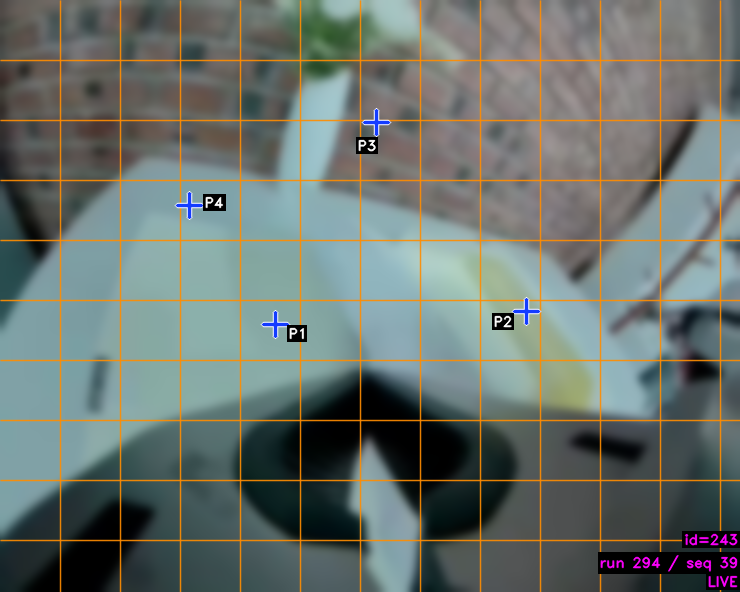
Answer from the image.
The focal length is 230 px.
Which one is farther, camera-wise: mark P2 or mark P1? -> mark P2
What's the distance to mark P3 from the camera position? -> ~12.3 in
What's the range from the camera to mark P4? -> ~9.0 in
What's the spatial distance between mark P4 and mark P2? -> ~19.4 in
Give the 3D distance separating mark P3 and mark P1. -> ~13.7 in
